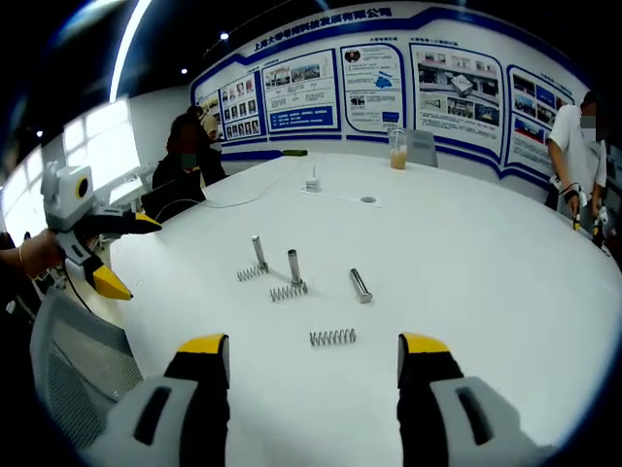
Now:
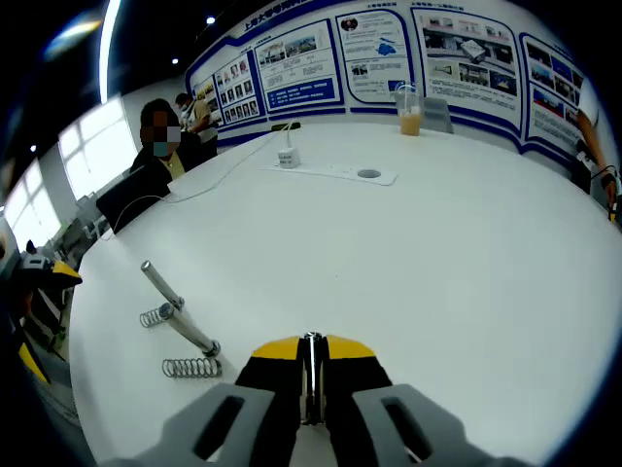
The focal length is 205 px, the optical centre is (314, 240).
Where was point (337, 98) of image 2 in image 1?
[335, 125]
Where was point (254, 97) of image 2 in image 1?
[256, 117]
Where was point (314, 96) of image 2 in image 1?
[314, 122]
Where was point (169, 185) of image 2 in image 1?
[203, 192]
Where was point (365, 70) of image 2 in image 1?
[363, 101]
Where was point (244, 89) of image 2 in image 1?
[248, 107]
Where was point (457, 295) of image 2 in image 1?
[417, 258]
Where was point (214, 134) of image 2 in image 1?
[219, 149]
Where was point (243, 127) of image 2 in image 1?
[243, 145]
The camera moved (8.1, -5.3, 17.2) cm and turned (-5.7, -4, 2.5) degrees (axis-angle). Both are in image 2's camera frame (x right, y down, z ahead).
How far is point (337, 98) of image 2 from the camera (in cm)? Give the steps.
In image 1: (335, 125)
Lens distortion: too large to triangulate
Depth ≈ 179.7 cm
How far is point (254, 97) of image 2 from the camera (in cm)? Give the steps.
In image 1: (256, 117)
Lens distortion: too large to triangulate
Depth ≈ 233.6 cm
